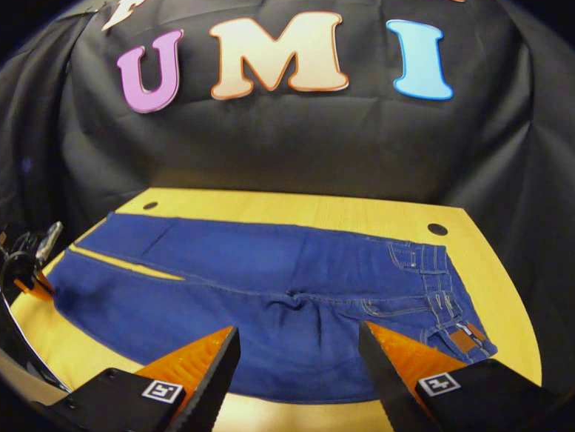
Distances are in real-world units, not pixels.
Question: Please estimate how far point (457, 158) lies from point (347, 77). Roughly is fine.
Answer: Around 42 cm.

Question: Check if point (428, 200) is closer to camera than point (288, 232). (yes/no)
Answer: No.

Question: I'd like the distance from the camera to point (280, 69). Roughly is fine.
Answer: Around 50 cm.

Question: I want to know how far point (224, 175) is from the camera. Roughly is fine.
Answer: Around 68 cm.

Question: distance camera point (347, 77)
Roughly is fine.
Answer: Around 50 cm.

Question: Please tell me the depth of point (457, 158) as seen from the camera. Roughly is fine.
Answer: Around 56 cm.

Question: For this image, determine the depth of point (202, 268). Roughly is fine.
Answer: Around 40 cm.

